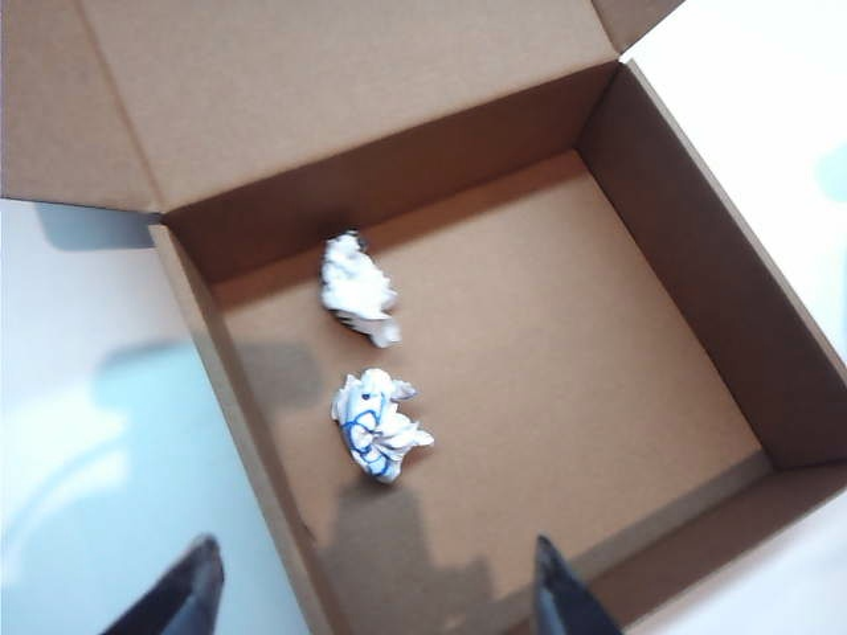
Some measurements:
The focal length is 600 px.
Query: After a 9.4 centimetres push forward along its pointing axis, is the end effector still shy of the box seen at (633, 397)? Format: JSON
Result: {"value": true}
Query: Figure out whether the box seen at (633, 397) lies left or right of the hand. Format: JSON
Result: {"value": "right"}
